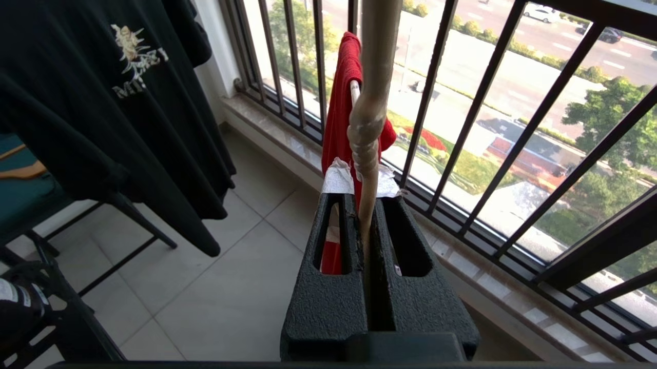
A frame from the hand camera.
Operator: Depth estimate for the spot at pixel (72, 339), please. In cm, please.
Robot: Approx. 39.1 cm.
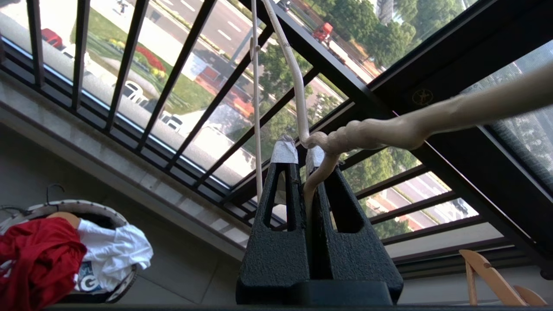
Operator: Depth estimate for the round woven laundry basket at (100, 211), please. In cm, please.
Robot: Approx. 90.8 cm.
